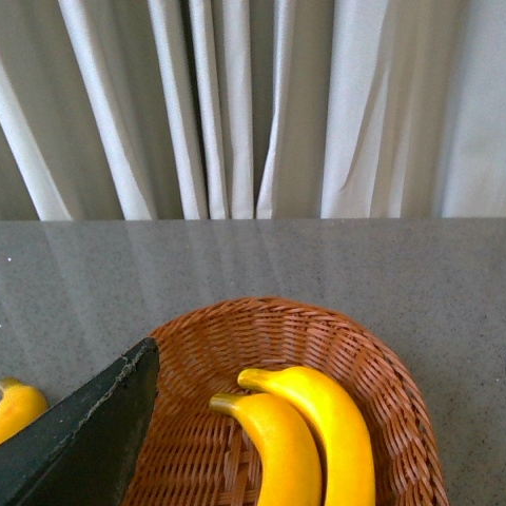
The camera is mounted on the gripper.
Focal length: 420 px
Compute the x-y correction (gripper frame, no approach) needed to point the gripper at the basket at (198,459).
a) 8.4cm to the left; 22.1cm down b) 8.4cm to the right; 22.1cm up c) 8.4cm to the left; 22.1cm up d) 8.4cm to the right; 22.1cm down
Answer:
a
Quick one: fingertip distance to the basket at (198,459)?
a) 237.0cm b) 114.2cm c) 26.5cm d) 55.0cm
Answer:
c
